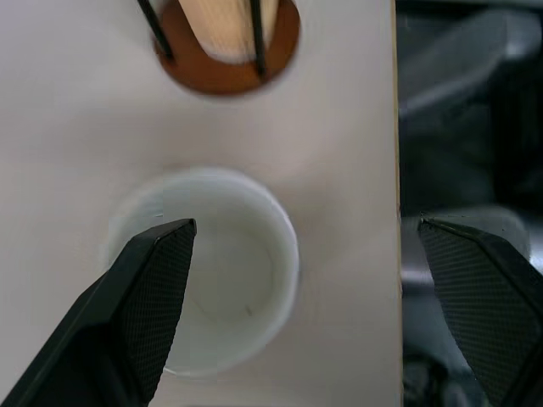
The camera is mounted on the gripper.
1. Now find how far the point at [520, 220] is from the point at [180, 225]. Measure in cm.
35.2
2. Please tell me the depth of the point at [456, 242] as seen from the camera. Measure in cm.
8.4
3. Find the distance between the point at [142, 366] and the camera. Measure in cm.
6.6
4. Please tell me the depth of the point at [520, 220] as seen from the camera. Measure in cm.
32.1
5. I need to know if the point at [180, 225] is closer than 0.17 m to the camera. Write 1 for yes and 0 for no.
1
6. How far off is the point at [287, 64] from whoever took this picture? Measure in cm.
23.4
